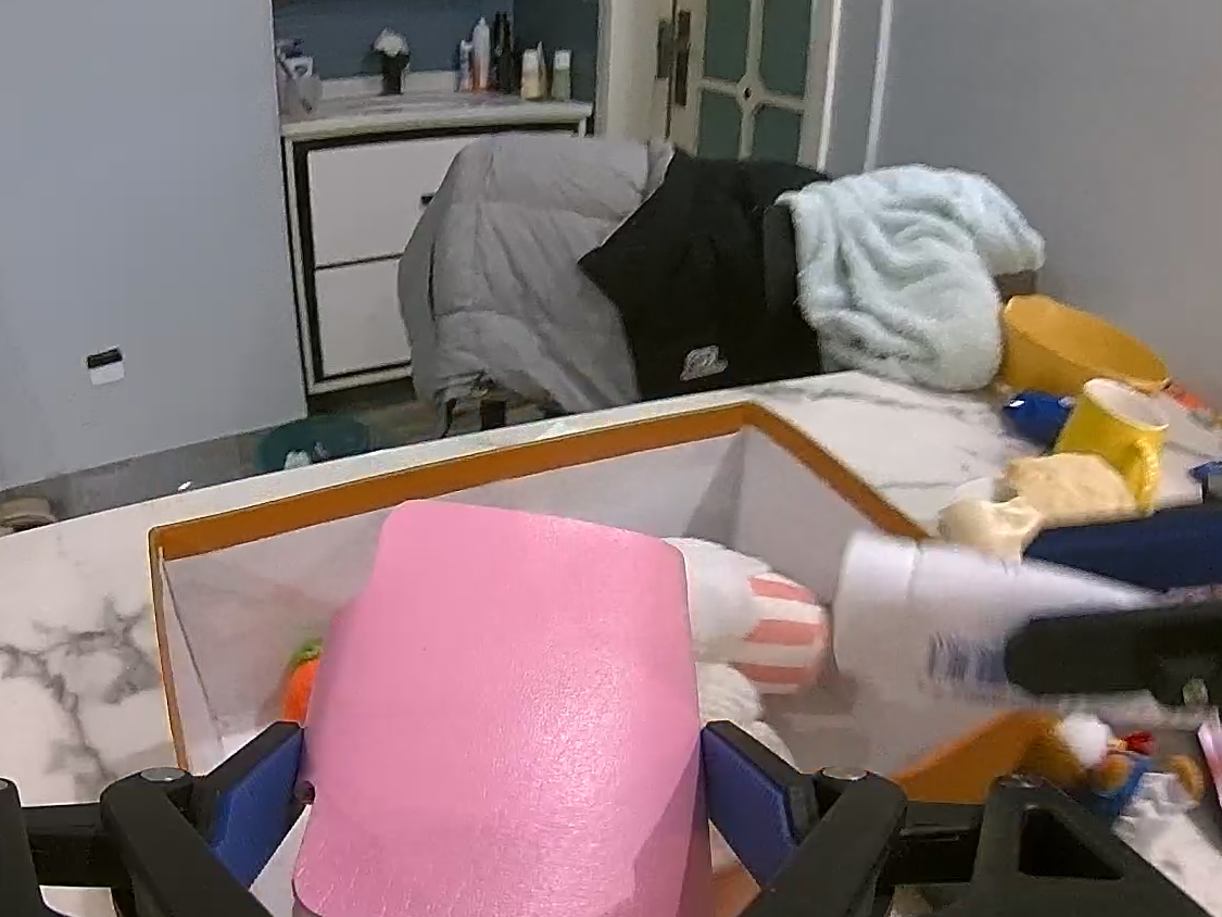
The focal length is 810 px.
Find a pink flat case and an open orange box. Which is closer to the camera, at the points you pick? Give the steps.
Pink flat case: at (509, 717), depth ≈ 13.5 cm
Open orange box: at (466, 473), depth ≈ 34.8 cm
Depths: 13.5 < 34.8
Closer to the camera: pink flat case
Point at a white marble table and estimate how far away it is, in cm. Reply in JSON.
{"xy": [21, 641], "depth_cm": 40.6}
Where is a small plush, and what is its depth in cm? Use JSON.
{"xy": [1085, 755], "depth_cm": 28.4}
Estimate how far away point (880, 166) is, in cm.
112.2
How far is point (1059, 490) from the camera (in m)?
0.458
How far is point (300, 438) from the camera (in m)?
1.901
